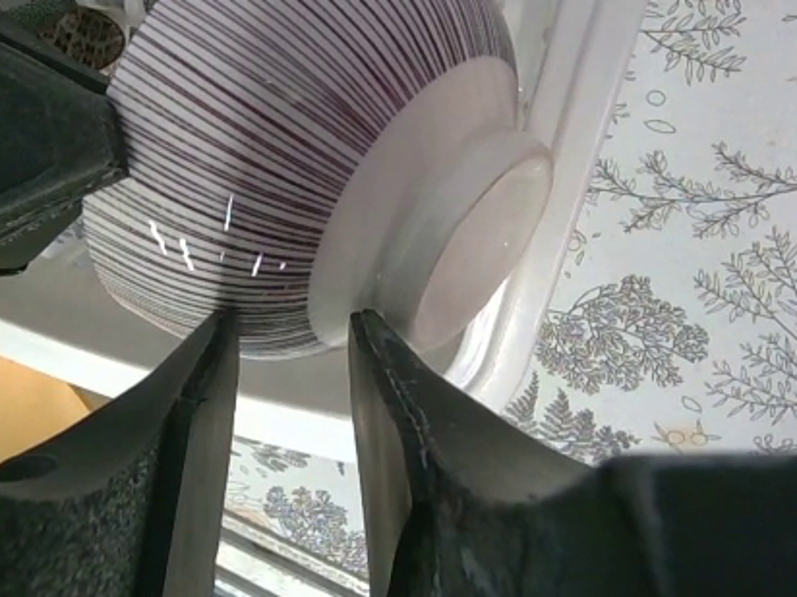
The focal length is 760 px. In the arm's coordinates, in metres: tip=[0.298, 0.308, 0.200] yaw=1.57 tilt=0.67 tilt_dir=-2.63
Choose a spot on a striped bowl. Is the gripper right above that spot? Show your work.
Striped bowl: at (314, 91)
Going straight down, the gripper lands at: (293, 312)
Error right in the image: about 0.005 m
Error up in the image: about 0.044 m
Image right, in the arm's axes = (cos(yaw), sin(yaw)) = (cos(1.57), sin(1.57)) = (0.001, 1.000)
Image up, in the arm's axes = (-sin(yaw), cos(yaw)) = (-1.000, 0.001)
Move = error right * image right + error up * image up = 0.005 * (0.001, 1.000) + 0.044 * (-1.000, 0.001) = (-0.044, 0.005) m
Target = tip + move = (0.298, 0.308) + (-0.044, 0.005) = (0.254, 0.313) m
Distance to move = sqrt((-0.044)^2 + 0.005^2) = 0.044 m
Lined up (within 0.02 m)? 0.044 >= 0.02, so no
